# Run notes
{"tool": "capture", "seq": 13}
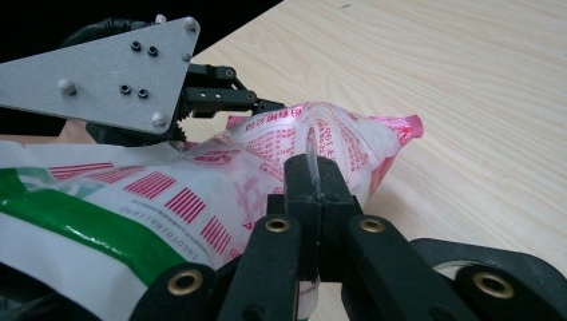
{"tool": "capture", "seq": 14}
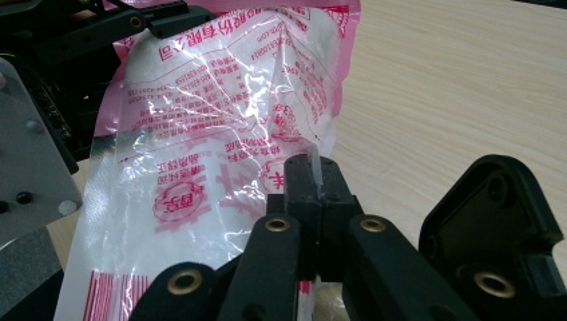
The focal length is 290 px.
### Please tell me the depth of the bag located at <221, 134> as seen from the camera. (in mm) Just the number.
146

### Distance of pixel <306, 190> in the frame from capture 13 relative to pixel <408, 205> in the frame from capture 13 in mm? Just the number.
192

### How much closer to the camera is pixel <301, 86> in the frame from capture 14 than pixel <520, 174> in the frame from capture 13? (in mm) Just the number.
90

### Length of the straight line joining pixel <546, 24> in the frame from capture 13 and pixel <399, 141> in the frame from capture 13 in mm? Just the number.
287

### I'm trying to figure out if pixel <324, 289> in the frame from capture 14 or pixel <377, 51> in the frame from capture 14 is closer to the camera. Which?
pixel <324, 289> in the frame from capture 14

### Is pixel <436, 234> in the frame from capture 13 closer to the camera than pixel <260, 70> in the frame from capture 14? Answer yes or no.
No

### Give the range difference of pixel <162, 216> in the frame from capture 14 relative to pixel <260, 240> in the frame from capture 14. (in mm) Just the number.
67

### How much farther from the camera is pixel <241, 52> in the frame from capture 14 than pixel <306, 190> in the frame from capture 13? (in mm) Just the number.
65

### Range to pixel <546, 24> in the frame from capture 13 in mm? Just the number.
322

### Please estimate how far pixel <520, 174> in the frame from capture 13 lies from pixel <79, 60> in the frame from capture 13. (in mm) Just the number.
308

